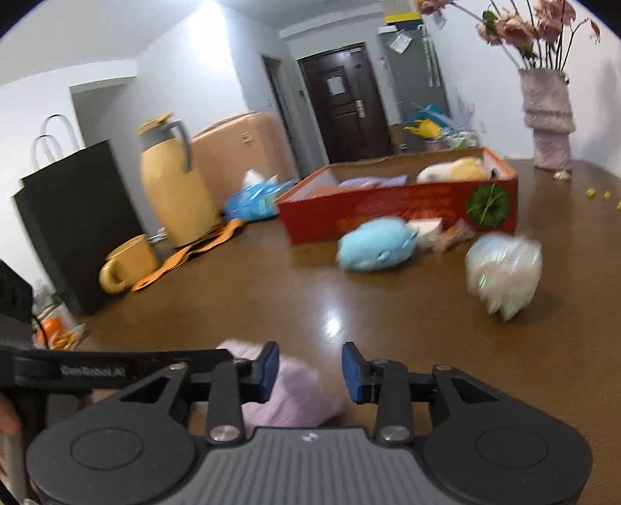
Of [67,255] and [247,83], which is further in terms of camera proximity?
[247,83]

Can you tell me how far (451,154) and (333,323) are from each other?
0.411 metres

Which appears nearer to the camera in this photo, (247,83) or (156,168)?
(156,168)

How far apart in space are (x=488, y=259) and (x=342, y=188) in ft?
0.892

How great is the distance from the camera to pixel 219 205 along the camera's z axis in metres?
0.741

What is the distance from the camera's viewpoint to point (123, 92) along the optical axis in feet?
8.357

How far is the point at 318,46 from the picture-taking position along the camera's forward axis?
11.704ft

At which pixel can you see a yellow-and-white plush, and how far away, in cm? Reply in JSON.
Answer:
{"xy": [454, 170], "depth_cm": 40.6}

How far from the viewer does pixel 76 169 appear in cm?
42.5

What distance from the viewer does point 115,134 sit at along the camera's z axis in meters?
2.906

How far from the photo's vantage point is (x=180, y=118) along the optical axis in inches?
104.26

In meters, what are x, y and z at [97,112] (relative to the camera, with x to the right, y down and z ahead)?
(-3.081, -2.415, 2.741)

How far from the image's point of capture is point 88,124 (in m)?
2.856

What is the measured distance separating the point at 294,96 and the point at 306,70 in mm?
756

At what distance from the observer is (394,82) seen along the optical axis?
237.5cm

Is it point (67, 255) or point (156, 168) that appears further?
point (156, 168)

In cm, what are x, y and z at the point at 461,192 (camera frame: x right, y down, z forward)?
(17.4, -10.3, 29.4)

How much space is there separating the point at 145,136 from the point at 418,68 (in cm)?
289.5
